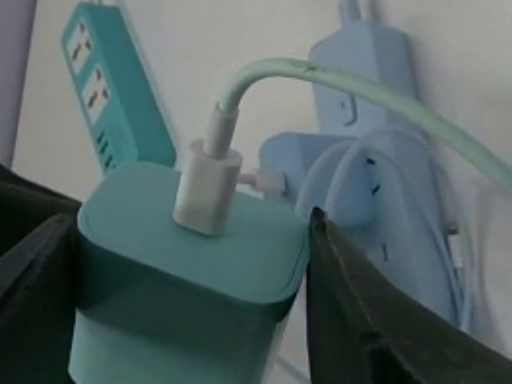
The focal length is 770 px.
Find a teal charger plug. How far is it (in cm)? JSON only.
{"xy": [179, 320], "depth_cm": 13.6}
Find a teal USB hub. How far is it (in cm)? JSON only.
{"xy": [123, 117], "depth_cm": 52.8}
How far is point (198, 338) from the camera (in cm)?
13.6
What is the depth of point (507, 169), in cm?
31.3
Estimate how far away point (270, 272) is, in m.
0.14
